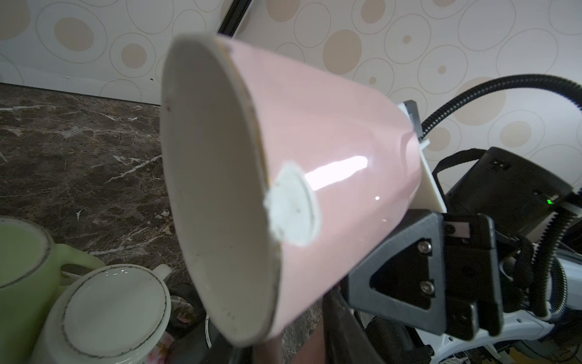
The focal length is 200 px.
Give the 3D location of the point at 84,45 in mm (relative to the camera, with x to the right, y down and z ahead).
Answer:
(-413, -258, 410)

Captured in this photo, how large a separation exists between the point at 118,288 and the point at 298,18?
0.68 metres

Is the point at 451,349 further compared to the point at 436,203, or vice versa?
the point at 451,349

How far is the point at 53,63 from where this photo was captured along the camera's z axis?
1.288 ft

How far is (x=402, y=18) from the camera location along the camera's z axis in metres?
0.51

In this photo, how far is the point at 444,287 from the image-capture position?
122mm

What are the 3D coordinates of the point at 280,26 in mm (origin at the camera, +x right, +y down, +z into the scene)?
(-22, -425, 596)

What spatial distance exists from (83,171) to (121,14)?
32.8 centimetres

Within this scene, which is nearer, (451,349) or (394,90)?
(451,349)

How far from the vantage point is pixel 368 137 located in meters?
0.06

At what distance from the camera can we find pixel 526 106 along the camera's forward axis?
471 mm

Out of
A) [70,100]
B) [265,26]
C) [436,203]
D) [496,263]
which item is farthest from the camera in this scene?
[265,26]

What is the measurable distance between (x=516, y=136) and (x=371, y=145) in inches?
26.68

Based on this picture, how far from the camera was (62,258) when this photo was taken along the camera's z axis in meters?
0.16

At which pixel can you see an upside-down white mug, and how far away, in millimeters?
(113,305), 169 millimeters

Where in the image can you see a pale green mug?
(22, 261)

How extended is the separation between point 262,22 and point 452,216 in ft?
2.27

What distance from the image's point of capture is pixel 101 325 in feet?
0.52

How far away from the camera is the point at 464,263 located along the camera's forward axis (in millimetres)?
121
